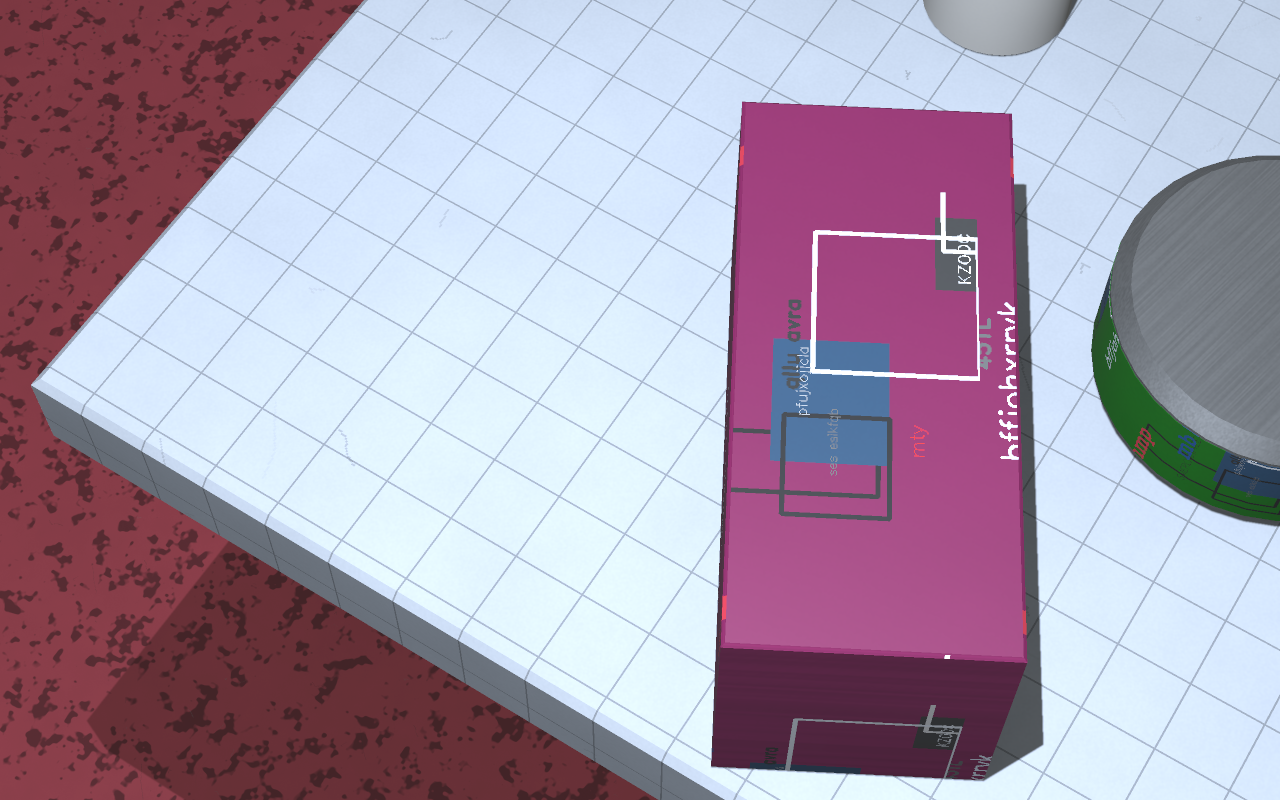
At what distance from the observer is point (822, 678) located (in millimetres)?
480

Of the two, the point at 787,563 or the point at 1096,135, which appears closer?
the point at 787,563

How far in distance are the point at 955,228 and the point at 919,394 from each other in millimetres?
42

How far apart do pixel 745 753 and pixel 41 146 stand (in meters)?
1.308

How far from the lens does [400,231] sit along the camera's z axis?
0.597 m

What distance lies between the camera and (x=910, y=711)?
1.618 feet

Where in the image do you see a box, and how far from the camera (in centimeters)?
(871, 445), 49.0 centimeters

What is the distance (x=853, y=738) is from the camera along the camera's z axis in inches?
20.01

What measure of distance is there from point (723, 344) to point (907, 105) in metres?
0.087

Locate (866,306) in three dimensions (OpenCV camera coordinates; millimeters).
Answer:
(48, -20, 506)

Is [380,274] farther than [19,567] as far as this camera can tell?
No

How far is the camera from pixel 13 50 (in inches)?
69.28

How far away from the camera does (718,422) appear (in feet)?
1.873

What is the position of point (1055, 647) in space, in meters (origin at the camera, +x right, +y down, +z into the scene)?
(0.095, 0.056, 0.543)

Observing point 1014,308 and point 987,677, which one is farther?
point 1014,308

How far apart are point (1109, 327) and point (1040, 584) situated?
6.2 cm

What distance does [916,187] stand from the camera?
521 millimetres

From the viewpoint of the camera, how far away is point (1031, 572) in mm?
552
